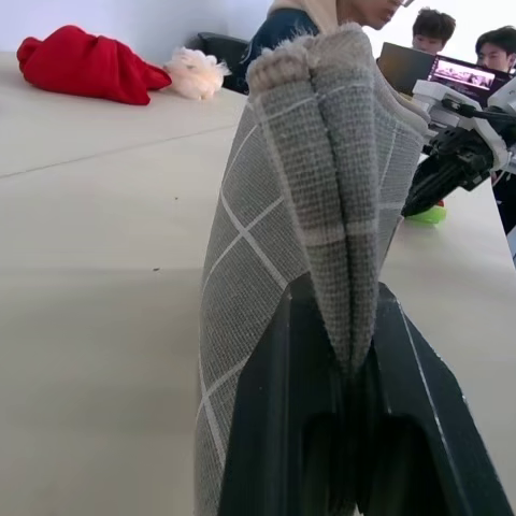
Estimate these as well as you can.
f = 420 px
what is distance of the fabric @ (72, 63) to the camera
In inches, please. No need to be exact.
Roughly 20 inches.
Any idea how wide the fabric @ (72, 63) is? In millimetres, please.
Close to 73 millimetres.
